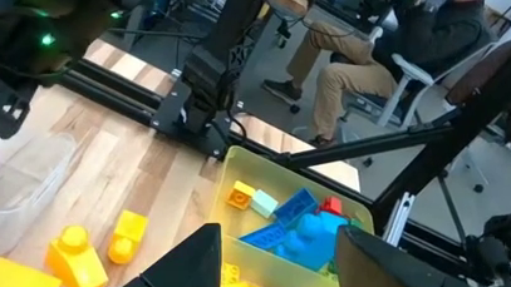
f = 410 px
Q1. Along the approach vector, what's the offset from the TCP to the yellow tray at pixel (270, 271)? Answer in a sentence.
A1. The remaining forward travel before the fingers are even with the yellow tray at pixel (270, 271) is 34.5cm.

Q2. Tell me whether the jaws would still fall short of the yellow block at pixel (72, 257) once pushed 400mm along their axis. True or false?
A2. false

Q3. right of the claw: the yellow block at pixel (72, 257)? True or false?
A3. false

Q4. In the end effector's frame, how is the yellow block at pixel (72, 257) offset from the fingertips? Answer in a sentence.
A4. In the end effector's own frame, reaching the yellow block at pixel (72, 257) takes a move of 18.5cm to the left, 16.1cm down and 25.5cm forward.

